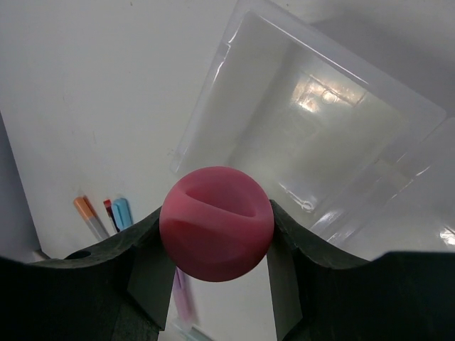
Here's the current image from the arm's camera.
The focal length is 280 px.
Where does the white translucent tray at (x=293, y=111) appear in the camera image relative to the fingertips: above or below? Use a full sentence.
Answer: In the camera image, the white translucent tray at (x=293, y=111) is above the fingertips.
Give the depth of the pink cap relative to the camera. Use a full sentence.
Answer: Looking through the camera, the pink cap is about 0.10 m away.
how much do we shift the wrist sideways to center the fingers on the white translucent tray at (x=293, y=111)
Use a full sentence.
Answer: The left/right gap between the gripper fingers and the white translucent tray at (x=293, y=111) measures 0.06 m right.
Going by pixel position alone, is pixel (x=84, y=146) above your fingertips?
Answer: Yes.
